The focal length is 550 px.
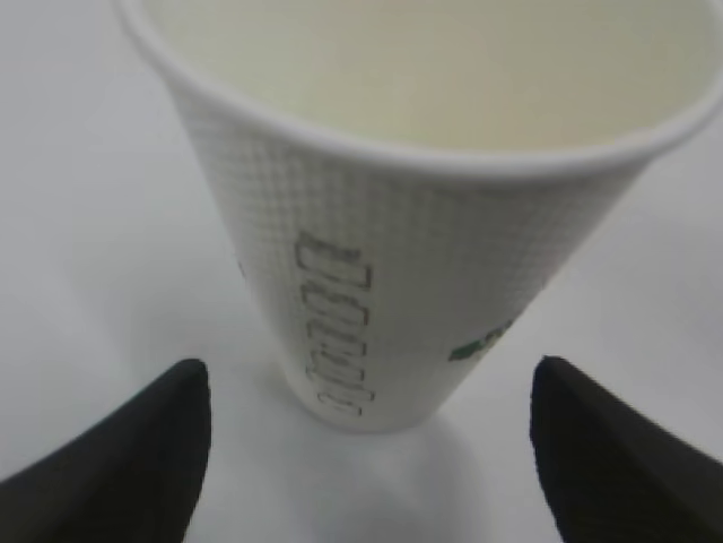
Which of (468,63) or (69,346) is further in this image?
(69,346)

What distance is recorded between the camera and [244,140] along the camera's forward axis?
6.8cm

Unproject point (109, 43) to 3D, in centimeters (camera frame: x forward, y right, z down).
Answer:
(27.8, -12.5, -10.4)

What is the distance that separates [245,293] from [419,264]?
0.401 feet

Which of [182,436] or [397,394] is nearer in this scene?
[182,436]

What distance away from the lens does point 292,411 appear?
0.538 ft

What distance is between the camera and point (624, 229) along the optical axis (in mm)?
216

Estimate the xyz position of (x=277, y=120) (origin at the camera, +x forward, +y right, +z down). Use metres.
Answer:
(0.062, -0.009, -0.015)

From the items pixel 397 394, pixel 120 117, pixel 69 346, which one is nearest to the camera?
pixel 397 394

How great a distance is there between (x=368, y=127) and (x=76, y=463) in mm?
102

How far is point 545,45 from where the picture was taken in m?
0.12

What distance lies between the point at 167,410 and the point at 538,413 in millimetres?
68

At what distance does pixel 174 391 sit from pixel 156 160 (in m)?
0.15

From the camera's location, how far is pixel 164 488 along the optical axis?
0.09 metres

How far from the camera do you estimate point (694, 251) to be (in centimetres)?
21.0

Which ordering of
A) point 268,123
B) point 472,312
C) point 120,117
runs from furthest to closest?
point 120,117
point 472,312
point 268,123

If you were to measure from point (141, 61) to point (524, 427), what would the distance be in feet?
0.77

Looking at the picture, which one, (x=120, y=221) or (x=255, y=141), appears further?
(x=120, y=221)

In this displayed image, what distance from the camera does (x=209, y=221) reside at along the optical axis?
0.685 feet

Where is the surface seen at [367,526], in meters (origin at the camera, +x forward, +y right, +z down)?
(0.145, 0.002, 0.071)

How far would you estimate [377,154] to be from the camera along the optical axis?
60 mm

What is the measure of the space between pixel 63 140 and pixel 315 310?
18.4 cm

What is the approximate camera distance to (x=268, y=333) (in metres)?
0.18
